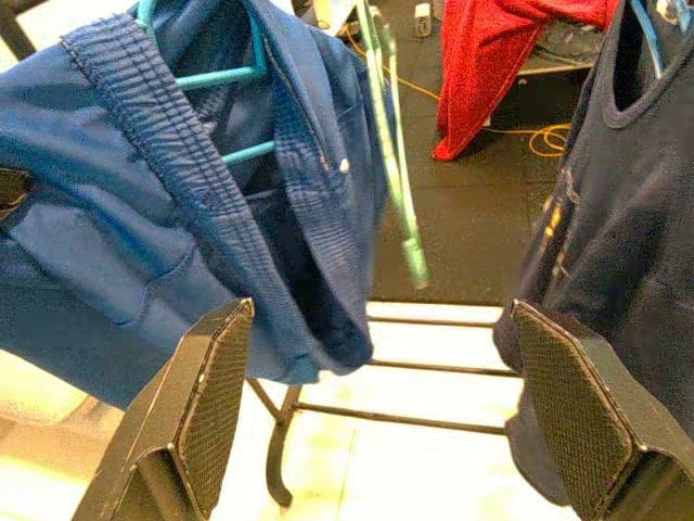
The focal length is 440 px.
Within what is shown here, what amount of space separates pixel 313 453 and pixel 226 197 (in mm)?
721

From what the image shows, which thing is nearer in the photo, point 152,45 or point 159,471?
point 159,471

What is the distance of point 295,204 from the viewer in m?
0.304

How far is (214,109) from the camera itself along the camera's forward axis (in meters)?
0.264

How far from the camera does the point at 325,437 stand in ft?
2.782

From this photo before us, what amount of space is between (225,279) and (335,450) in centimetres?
65.7

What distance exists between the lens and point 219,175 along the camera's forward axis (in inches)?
9.45

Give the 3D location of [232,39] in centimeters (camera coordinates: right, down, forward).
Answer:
(-6.8, -12.5, 25.5)

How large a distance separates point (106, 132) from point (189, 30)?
0.238ft

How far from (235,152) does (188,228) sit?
2.36 inches

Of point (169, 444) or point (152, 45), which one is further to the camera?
point (152, 45)

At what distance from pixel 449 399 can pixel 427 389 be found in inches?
1.80

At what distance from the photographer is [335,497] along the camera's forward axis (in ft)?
2.565

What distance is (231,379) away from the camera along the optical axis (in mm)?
88

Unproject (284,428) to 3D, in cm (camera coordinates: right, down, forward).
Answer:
(-11.5, 31.2, 77.9)

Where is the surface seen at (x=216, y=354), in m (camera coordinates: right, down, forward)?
(-0.025, 0.019, 0.083)

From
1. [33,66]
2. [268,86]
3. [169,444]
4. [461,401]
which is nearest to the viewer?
[169,444]

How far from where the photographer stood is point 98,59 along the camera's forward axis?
198 millimetres

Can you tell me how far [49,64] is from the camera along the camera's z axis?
191 mm

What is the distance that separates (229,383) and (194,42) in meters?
0.222

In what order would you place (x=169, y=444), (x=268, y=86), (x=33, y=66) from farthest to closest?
1. (x=268, y=86)
2. (x=33, y=66)
3. (x=169, y=444)

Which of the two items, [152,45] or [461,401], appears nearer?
[152,45]

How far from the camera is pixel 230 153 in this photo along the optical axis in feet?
0.922
